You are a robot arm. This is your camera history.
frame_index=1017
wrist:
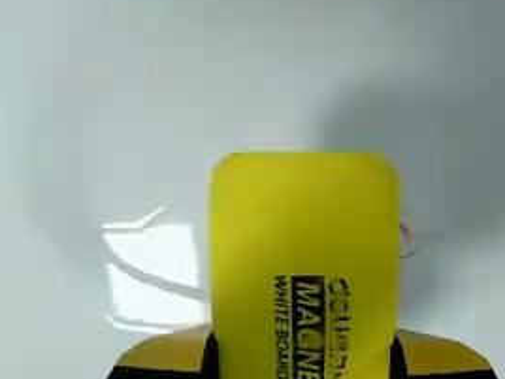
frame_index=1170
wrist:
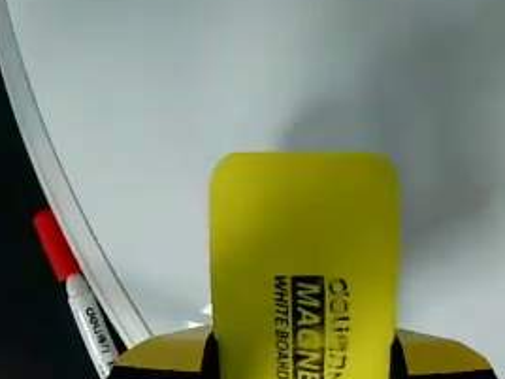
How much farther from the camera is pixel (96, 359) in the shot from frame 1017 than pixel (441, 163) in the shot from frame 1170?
4.7 centimetres.

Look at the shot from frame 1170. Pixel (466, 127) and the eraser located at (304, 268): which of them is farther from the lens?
Pixel (466, 127).

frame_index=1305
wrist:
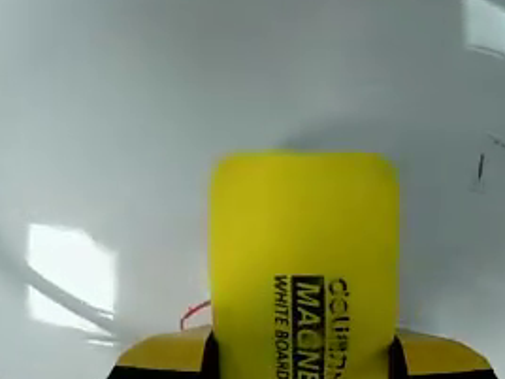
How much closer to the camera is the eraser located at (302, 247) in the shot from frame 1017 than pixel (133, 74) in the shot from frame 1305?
5.7 centimetres.

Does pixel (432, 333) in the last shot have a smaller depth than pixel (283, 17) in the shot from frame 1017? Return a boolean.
True

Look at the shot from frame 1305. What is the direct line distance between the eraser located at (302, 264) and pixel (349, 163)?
Approximately 3.0 centimetres.

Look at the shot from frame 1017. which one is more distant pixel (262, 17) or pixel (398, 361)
Pixel (262, 17).

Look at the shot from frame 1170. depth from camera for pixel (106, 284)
Approximately 19.0 centimetres.

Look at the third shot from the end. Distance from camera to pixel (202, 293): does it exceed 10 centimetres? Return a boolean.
True

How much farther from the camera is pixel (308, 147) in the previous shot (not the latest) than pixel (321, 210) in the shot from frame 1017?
7.0 centimetres.

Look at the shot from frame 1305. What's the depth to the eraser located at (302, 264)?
Approximately 10.3 centimetres.

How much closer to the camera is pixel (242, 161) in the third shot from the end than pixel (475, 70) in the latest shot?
5.0 centimetres.

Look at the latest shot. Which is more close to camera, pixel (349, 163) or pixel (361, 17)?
Pixel (349, 163).

